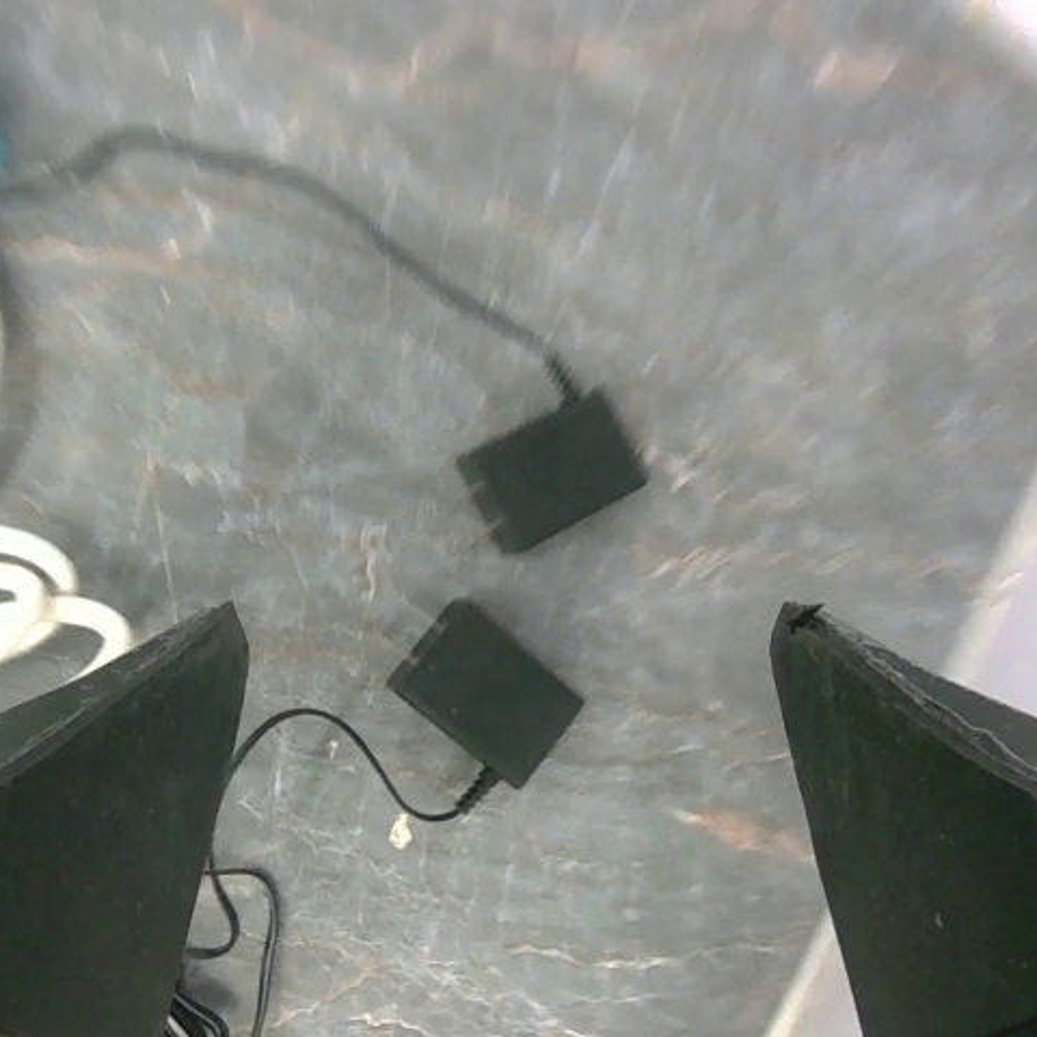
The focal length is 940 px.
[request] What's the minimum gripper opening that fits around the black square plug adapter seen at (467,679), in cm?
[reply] 3.4 cm
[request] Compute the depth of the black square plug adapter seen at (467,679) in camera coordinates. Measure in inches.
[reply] 10.9 in
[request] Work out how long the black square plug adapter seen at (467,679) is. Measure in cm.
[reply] 5.0 cm
